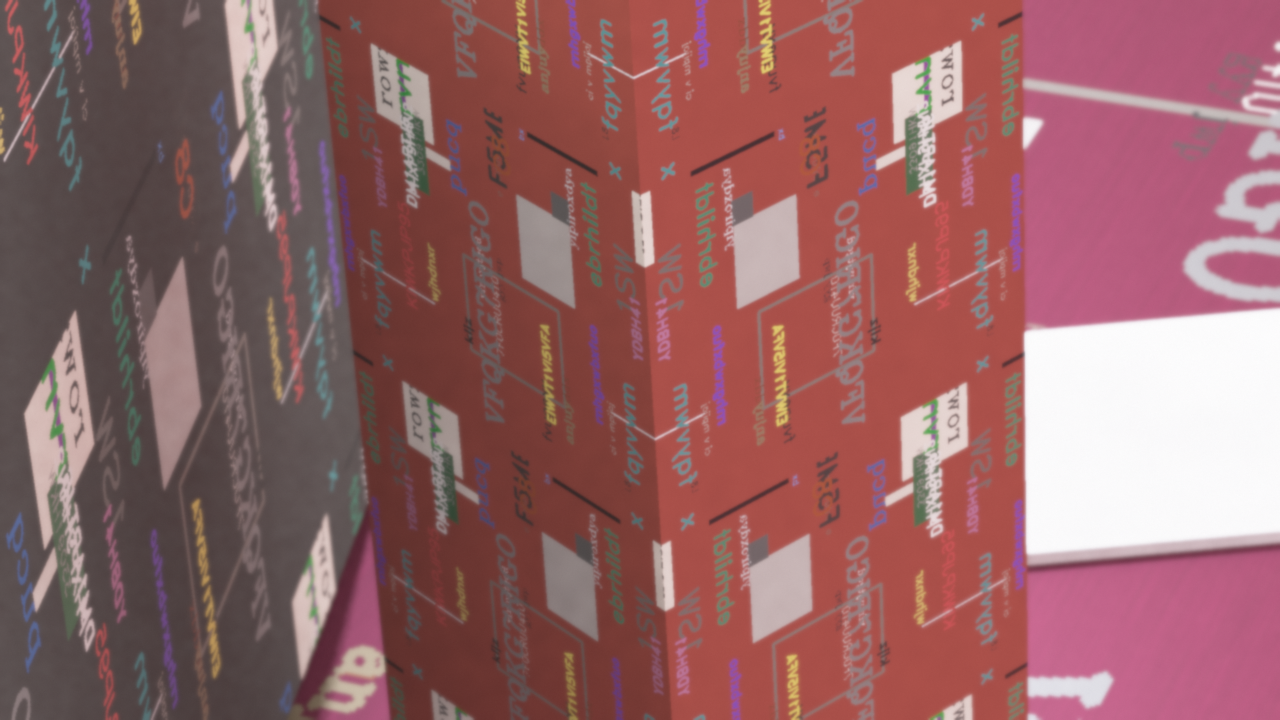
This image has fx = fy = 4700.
farther item, the spot at (58, 44) vs the spot at (265, 396): The spot at (265, 396)
lens-to-spot at (623, 561) distance: 64.9 cm
front-most of the spot at (320, 502), the spot at (445, 626): The spot at (445, 626)
distance from camera to the spot at (213, 668): 74.0 cm
d(the spot at (213, 668), the spot at (106, 230)): 9.8 cm
distance camera to the spot at (106, 230): 66.8 cm
